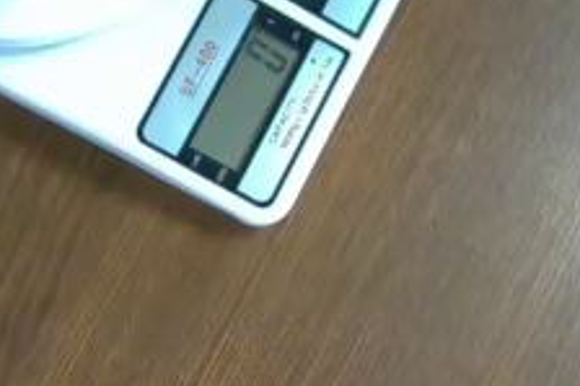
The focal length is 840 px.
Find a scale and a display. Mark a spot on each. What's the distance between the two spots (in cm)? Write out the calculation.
Scale: pixel (185, 37), depth: about 30.5 cm
Display: pixel (265, 63), depth: about 30.8 cm
Difference across the image: about 3.0 cm
Depth difference = 30.8 - 30.5 = 0.3 cm
Straight-line distance = sqrt(difference across the image^2 + depth difference^2) = sqrt(3.0^2 + 0.3^2) = 3.0 cm
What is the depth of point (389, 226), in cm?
32.2
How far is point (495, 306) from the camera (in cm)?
32.0
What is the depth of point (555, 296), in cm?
32.1
